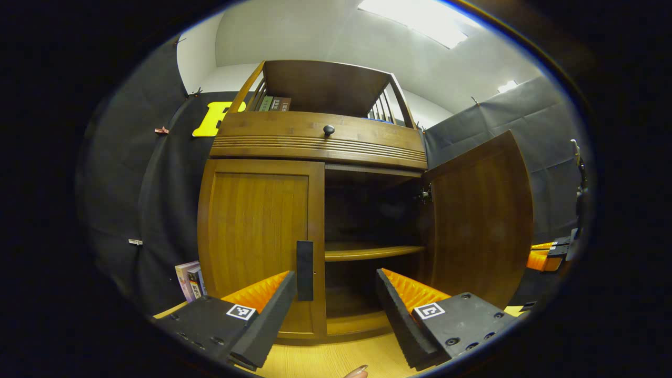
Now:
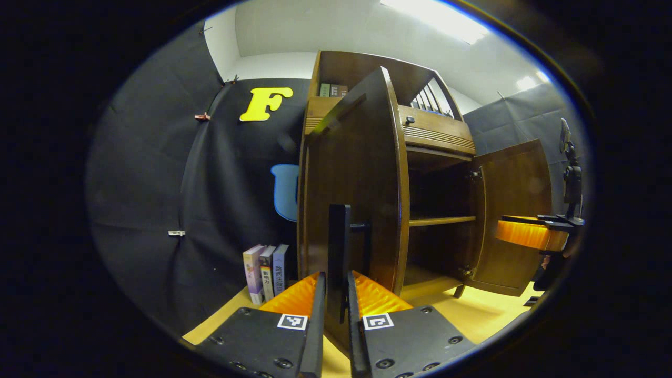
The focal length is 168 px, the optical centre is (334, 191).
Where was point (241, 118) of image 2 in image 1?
[193, 133]
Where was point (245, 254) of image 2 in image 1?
[177, 268]
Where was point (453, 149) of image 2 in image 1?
[391, 163]
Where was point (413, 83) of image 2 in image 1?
[368, 91]
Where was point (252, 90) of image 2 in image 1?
[209, 104]
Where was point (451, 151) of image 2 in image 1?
[388, 166]
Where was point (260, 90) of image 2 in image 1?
[216, 104]
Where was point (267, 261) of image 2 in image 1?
[193, 277]
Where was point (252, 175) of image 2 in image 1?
[196, 191]
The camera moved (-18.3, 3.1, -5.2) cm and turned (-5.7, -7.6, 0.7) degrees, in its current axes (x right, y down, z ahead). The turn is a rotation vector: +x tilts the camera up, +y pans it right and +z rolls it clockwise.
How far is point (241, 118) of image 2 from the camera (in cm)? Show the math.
Match in image 1: (193, 133)
Lens distortion: too large to triangulate
Estimated depth ≈ 75.9 cm
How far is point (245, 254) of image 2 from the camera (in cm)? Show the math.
Match in image 1: (177, 268)
Lens distortion: too large to triangulate
Estimated depth ≈ 43.7 cm
